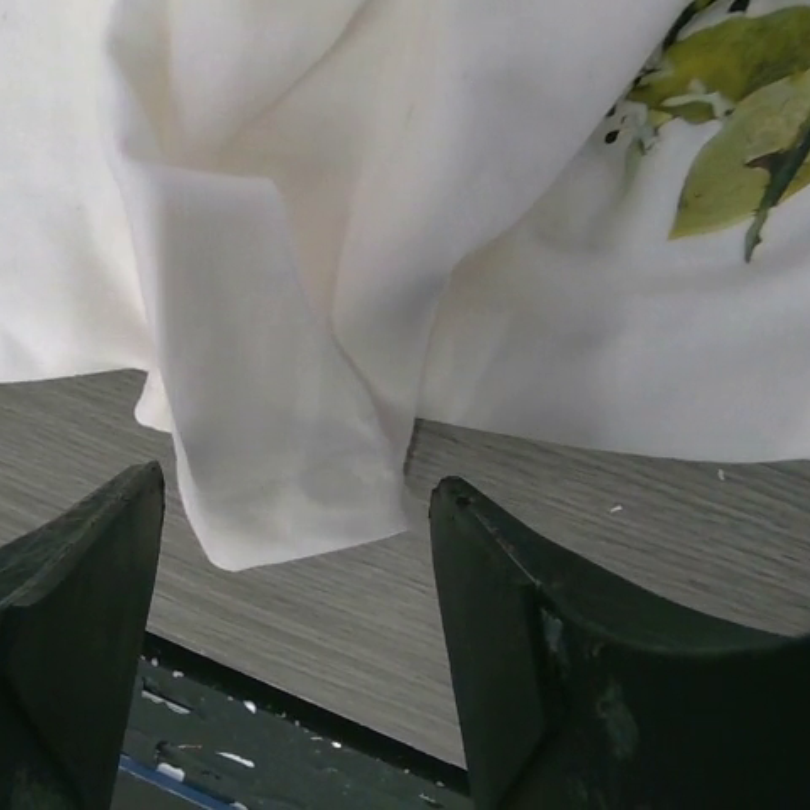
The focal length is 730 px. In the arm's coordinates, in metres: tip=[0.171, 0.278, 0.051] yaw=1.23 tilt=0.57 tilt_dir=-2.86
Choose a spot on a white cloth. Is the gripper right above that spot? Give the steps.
White cloth: at (286, 253)
Where the gripper would land: (300, 481)
Error right in the image ≈ -0.001 m
Error up in the image ≈ 0.048 m
Image right, in the arm's axes = (cos(yaw), sin(yaw)) = (cos(1.23), sin(1.23)) = (0.334, 0.942)
Image up, in the arm's axes = (-sin(yaw), cos(yaw)) = (-0.942, 0.334)
Move = error right * image right + error up * image up = -0.001 * (0.334, 0.942) + 0.048 * (-0.942, 0.334) = (-0.046, 0.015) m
New position = tip + move = (0.171, 0.278) + (-0.046, 0.015) = (0.125, 0.293) m
Distance to move = sqrt((-0.046)^2 + 0.015^2) = 0.048 m
Lined up (within 0.02 m)? 0.048 >= 0.02, so no
